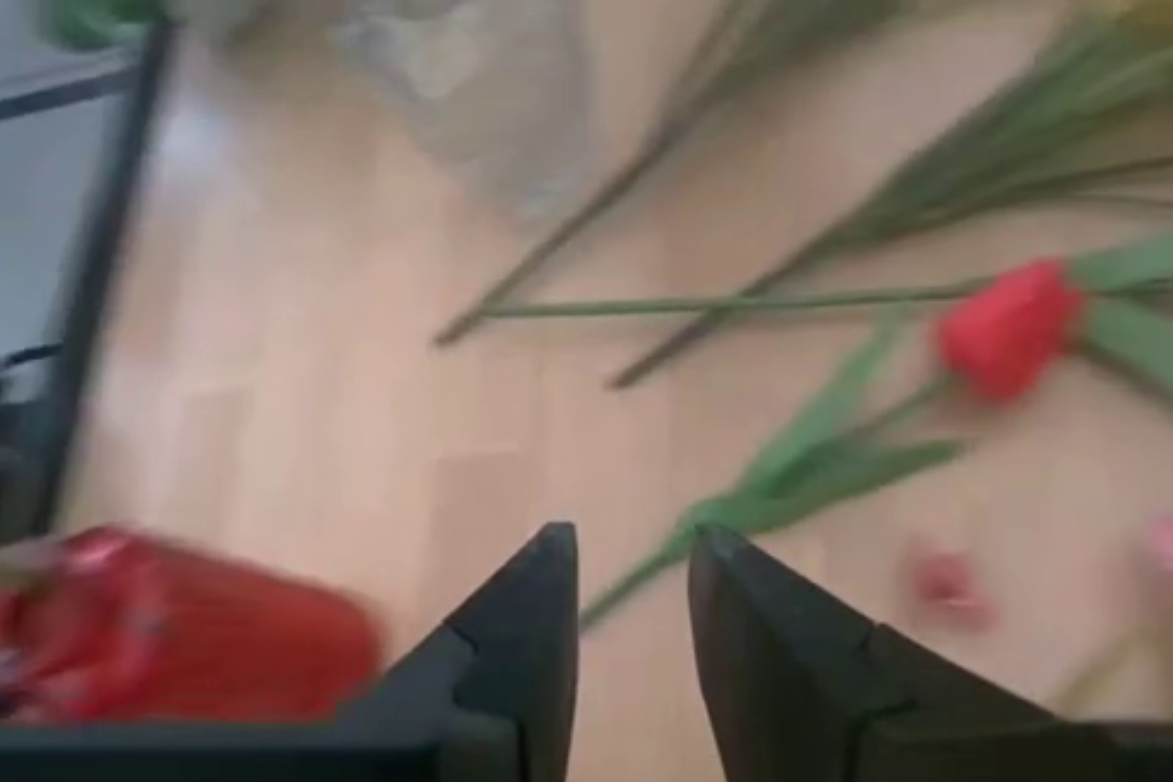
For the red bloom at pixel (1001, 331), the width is 4.1 cm.
